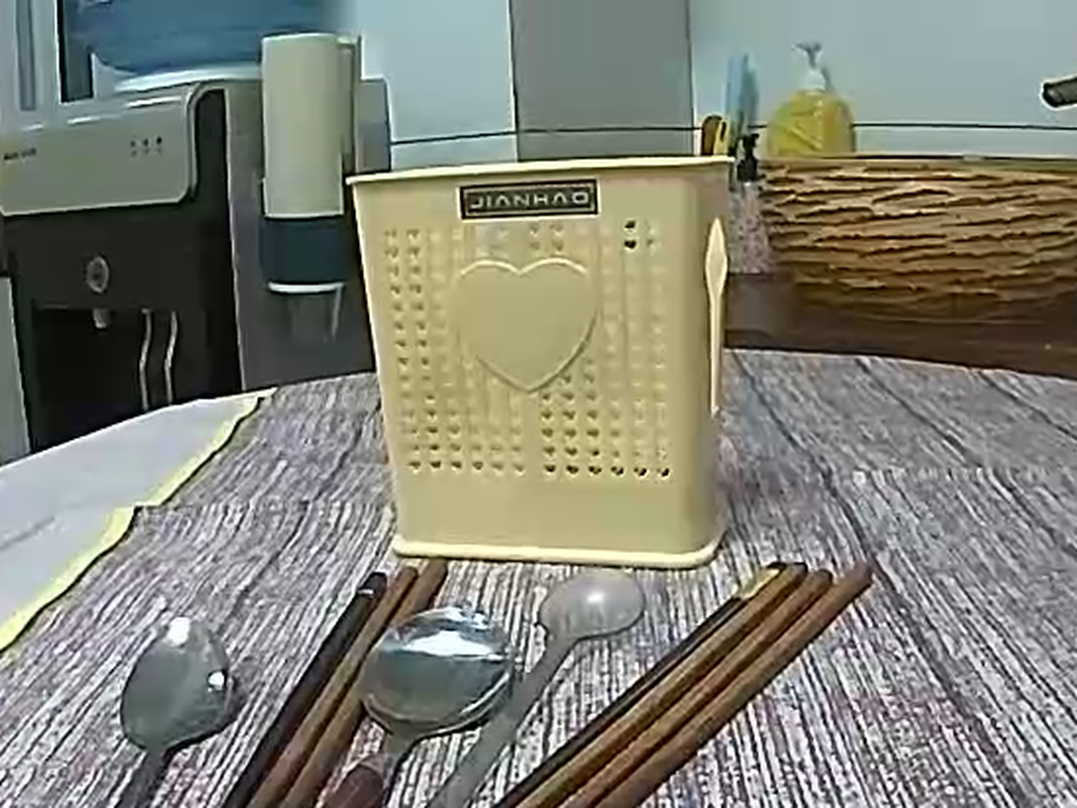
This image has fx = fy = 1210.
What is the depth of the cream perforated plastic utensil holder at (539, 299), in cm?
47.4
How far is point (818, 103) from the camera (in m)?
1.32
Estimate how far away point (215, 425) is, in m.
0.73
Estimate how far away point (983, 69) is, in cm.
127.3
